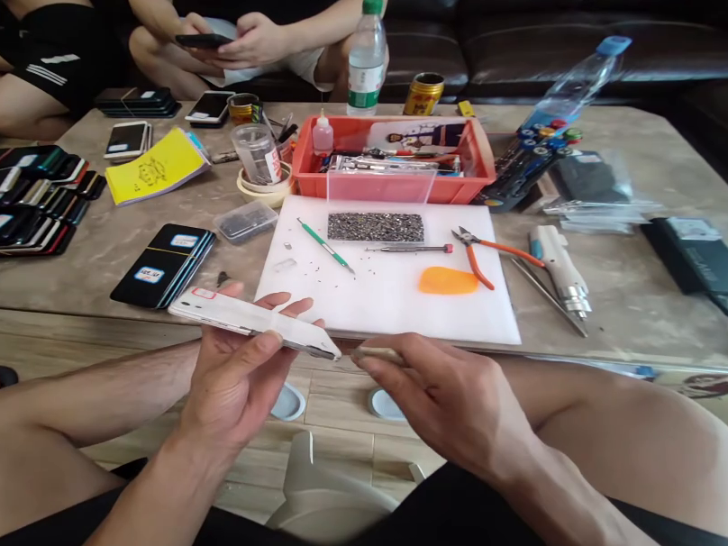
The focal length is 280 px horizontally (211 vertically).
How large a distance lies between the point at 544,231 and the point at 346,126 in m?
0.430

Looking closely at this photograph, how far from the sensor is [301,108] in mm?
687

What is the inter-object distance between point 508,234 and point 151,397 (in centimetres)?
64.7

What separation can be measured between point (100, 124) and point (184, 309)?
37.26 inches

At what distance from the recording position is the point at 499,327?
402 mm

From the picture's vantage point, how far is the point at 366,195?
1.616 feet

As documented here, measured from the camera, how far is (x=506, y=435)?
205 millimetres

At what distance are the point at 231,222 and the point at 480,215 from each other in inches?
16.97

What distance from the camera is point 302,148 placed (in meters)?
0.473

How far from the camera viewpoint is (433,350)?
8.97 inches

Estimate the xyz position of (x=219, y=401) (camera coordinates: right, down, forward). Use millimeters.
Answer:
(-108, 125, 200)

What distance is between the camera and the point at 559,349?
42.9 centimetres

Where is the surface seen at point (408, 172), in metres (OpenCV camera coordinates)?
(0.072, -0.225, 0.480)

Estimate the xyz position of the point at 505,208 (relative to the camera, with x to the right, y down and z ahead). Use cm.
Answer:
(24.0, -15.1, 52.9)

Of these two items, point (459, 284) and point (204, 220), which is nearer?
point (459, 284)

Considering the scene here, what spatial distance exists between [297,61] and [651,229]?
1212 millimetres

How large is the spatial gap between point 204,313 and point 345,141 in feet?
1.739

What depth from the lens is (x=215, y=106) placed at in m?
0.811

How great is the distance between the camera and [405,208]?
49.0cm
